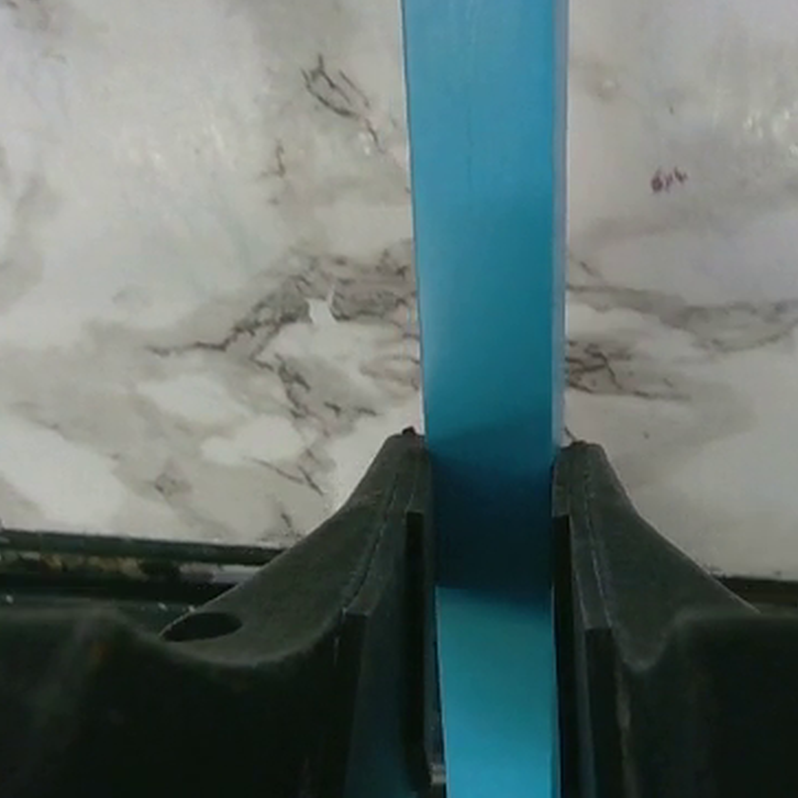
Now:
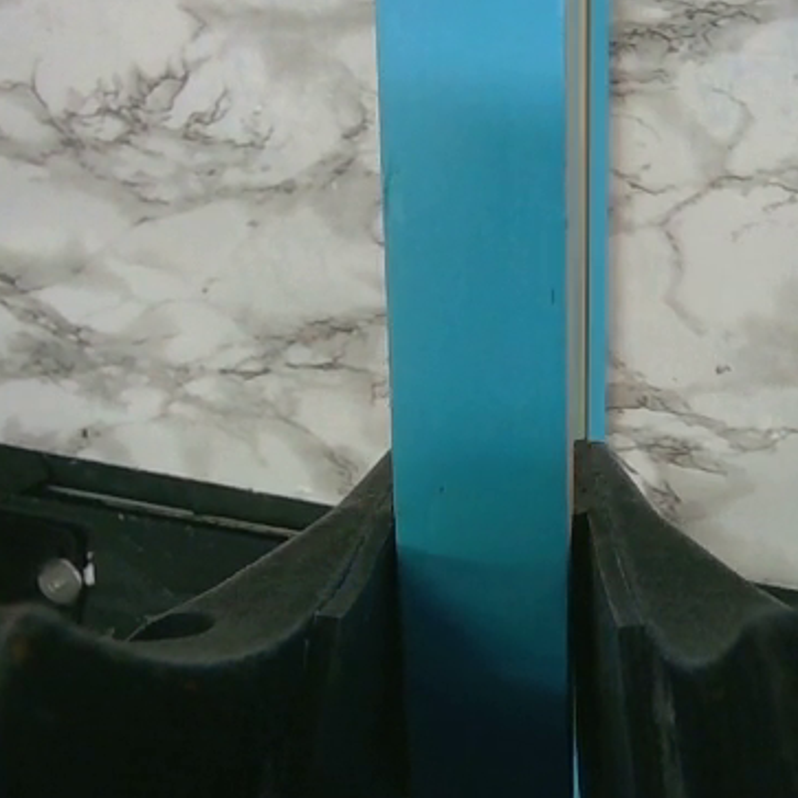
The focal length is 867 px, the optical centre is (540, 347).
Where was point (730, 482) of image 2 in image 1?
[698, 417]
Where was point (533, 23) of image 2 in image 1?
moved
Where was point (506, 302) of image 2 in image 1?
moved
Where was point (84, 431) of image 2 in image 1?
out of view
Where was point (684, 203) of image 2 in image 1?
out of view
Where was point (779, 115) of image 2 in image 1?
out of view
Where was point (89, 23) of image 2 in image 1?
out of view
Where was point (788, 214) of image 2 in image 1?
out of view
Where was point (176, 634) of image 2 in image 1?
on the gripper
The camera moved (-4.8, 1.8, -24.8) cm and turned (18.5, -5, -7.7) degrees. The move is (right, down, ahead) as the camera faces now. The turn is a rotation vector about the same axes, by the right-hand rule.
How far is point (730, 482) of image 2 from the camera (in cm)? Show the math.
In image 1: (698, 417)
Lens distortion: small
With the camera's turn undone = (698, 417) rotated by (-18.5, 5, 7.7) degrees = (764, 751)
Parallax in y = 751 − 482 = 269 px
Pixels from centre = 751 − 347 = 404 px
Depth = (focal length × move down − pixels from centre × move ahead) ÷ parallax = (867 × 1.8 − 404 × (-24.8)) ÷ 269 = (1560.6 − (-10019.2)) ÷ 269 = 11579.8 ÷ 269 = 43.0 cm
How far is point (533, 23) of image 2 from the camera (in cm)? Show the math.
In image 1: it moved, so can't triangulate
Depth by eye ≈ 8.1 cm
